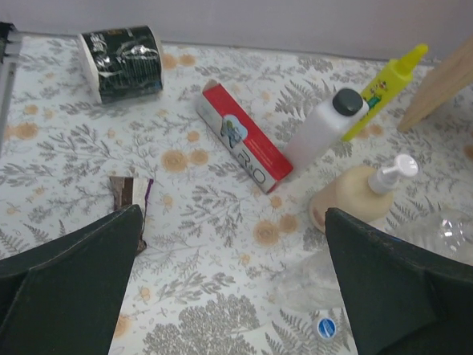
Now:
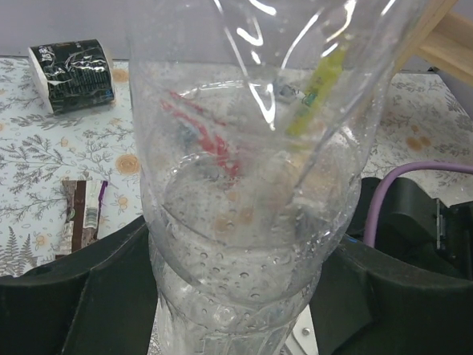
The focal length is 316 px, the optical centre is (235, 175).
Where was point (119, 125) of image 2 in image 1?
[165, 117]
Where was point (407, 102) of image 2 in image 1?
[470, 104]
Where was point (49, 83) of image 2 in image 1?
[100, 74]
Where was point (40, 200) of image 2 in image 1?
[88, 194]
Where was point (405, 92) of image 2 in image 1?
[468, 92]
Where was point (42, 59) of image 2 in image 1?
[94, 48]
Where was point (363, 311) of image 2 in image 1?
on the gripper
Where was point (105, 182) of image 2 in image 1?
[151, 180]
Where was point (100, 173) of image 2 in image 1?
[146, 169]
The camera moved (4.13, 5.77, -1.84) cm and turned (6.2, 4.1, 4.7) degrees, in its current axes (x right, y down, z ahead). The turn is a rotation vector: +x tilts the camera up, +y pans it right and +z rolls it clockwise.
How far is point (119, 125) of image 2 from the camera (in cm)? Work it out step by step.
In image 1: (165, 117)
Lens distortion: small
Corrected for the turn = (165, 117) rotated by (-6.2, -4.1, -4.7) degrees = (139, 158)
Parallax in y = 158 − 125 = 33 px
Pixels from centre = 158 − 175 = -17 px
Depth = (focal length × move down − pixels from centre × move ahead) / parallax = (316 × 5.77 − (-17) × (-1.84)) / 33 = (1823.32 − 31.28) / 33 = 1792.04 / 33 = 54.3 cm
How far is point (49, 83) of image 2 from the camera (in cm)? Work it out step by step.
In image 1: (100, 74)
Lens distortion: small
Corrected for the turn = (100, 74) rotated by (-6.2, -4.1, -4.7) degrees = (70, 120)
Parallax in y = 120 − 83 = 37 px
Pixels from centre = 120 − 175 = -55 px
Depth = (focal length × move down − pixels from centre × move ahead) / parallax = (316 × 5.77 − (-55) × (-1.84)) / 37 = (1823.32 − 101.2) / 37 = 1722.12 / 37 = 46.5 cm
